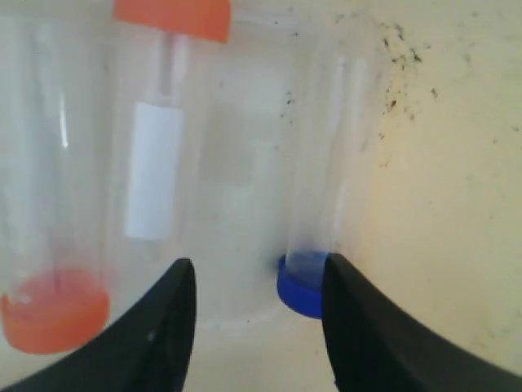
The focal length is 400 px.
sideways move needed to align with the blue cap located at 300,285? Answer in centimetres.
Answer: 1.7 centimeters right
What is the forward (approach-axis) distance from the jaw tips to the blue cap located at 300,285? Answer in centimetres.
Answer: about 3.2 centimeters
